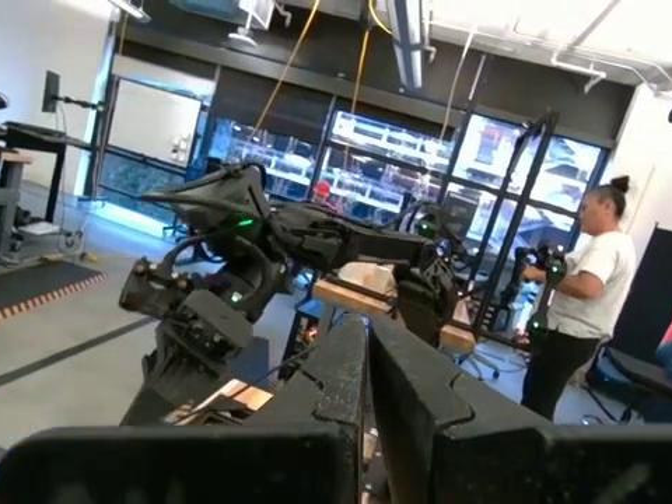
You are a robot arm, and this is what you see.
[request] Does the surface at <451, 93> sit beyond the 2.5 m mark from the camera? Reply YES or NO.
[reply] YES
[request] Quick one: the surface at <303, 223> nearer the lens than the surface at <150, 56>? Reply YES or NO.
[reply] YES
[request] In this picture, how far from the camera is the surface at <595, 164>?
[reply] about 4.68 m
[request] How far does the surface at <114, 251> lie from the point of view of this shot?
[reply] about 4.44 m
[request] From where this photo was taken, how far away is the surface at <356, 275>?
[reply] about 2.46 m
